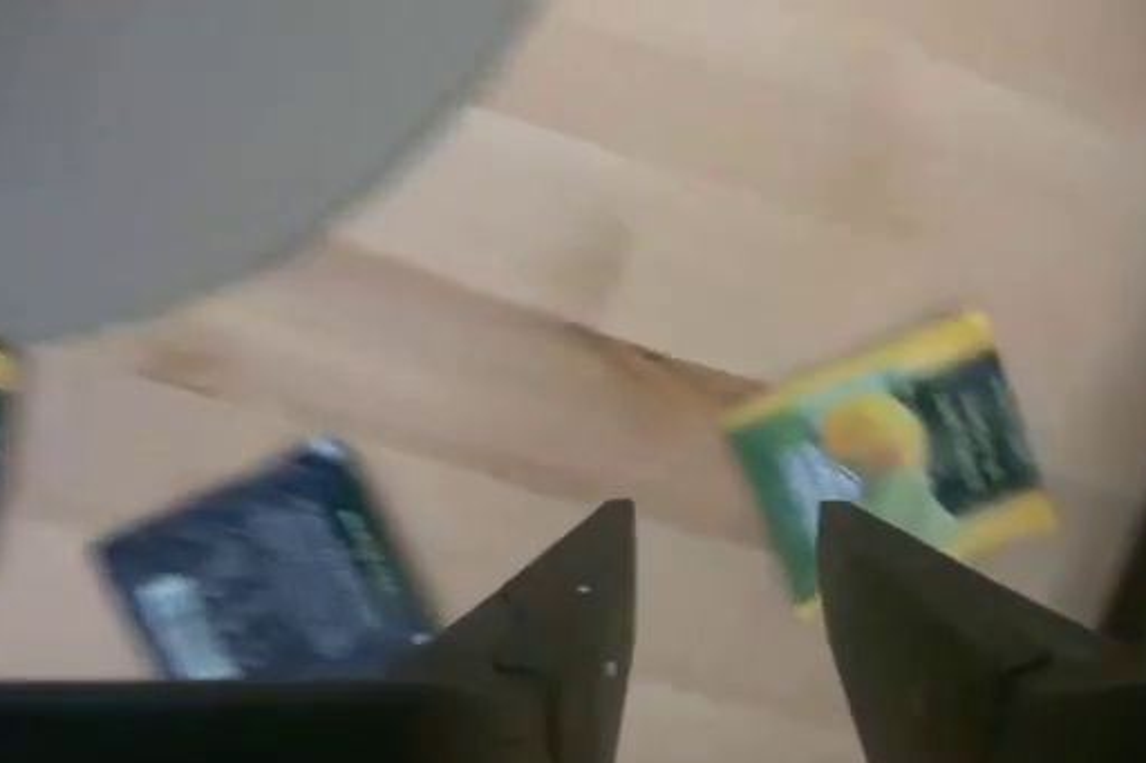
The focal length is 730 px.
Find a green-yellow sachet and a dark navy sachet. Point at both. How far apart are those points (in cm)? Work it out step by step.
Green-yellow sachet: pixel (907, 457), depth ≈ 20.2 cm
Dark navy sachet: pixel (258, 562), depth ≈ 19.2 cm
Difference in the image plane ≈ 17.8 cm
Depth difference = 20.2 - 19.2 = 1.0 cm
Distance = sqrt(difference in the image plane^2 + depth difference^2) = sqrt(17.8^2 + 1.0^2) = 17.8 cm
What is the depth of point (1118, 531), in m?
0.210
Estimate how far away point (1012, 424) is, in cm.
20.2
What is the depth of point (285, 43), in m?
0.178
